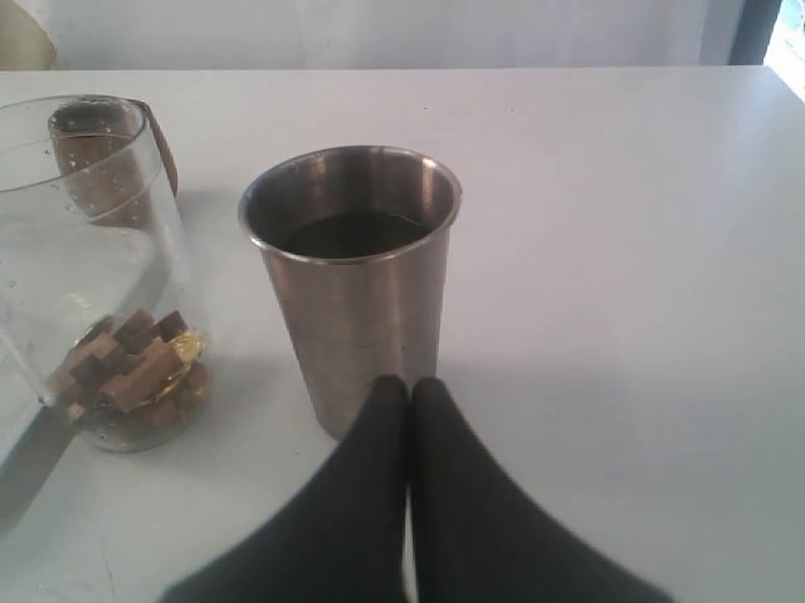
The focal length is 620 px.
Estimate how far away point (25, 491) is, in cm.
29.0
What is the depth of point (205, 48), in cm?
75.2
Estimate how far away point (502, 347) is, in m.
0.348
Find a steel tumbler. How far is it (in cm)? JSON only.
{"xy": [354, 275], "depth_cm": 21.6}
